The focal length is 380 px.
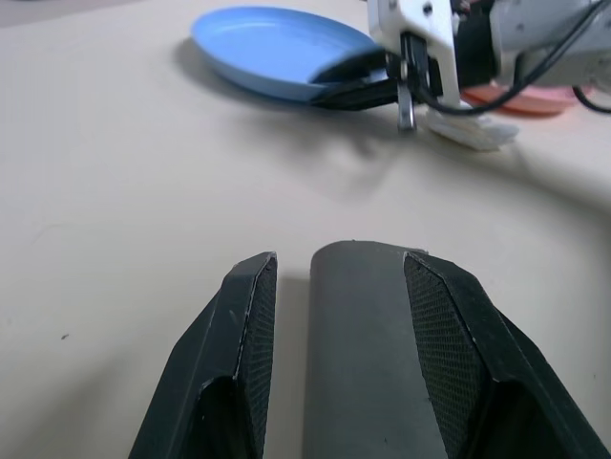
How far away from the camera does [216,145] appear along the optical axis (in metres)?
0.260

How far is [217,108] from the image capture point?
295 mm

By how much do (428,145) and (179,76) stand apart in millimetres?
220

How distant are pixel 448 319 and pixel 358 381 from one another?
5.8 centimetres

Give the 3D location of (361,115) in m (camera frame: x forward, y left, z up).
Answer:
(0.325, -0.047, 0.100)

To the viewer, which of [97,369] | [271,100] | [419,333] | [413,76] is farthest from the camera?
[271,100]

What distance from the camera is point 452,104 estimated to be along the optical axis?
265 mm

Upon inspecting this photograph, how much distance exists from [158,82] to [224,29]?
0.121 metres

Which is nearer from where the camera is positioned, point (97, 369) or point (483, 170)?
point (97, 369)

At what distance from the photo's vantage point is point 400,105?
259 mm

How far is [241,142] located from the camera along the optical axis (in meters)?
0.268

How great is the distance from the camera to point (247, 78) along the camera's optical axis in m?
0.304

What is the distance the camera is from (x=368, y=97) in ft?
0.977

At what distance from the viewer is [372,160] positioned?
0.280 metres

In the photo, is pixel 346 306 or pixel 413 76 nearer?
pixel 346 306

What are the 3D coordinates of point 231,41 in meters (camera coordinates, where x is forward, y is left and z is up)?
(0.375, 0.075, 0.190)

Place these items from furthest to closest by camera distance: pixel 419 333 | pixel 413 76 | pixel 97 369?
pixel 413 76 → pixel 97 369 → pixel 419 333

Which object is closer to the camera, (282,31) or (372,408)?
(372,408)

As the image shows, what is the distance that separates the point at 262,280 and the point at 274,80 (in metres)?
0.250

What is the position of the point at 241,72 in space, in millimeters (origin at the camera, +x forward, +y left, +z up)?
(301, 52, 127)

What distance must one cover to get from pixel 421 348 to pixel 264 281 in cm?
4.4

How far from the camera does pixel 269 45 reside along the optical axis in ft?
1.280

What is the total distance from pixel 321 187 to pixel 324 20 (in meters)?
0.270
